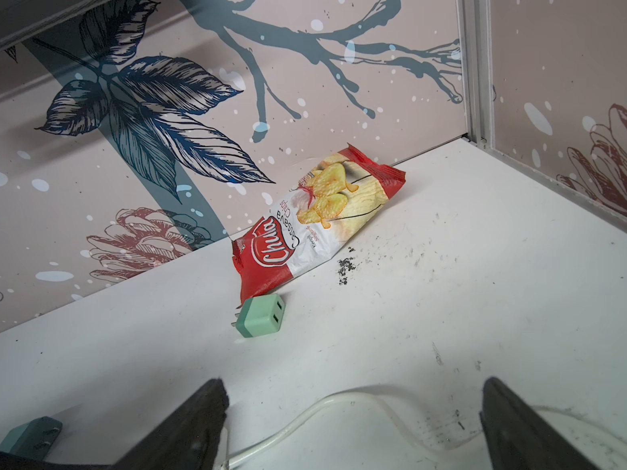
Which way should the gripper move sideways to get away from the green plug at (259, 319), left or right? right
If the gripper's fingertips can travel only 20 centimeters, is the chips bag at (307, 226) out of reach? Write 1 for yes and 0 for no. 1
Which vertical direction in the frame gets the green plug over to the chips bag at (307, 226)? up
Is 30 centimeters of forward travel enough to carry the fingertips beyond the point where they line up with the green plug? Write 1 for yes and 0 for no. 1
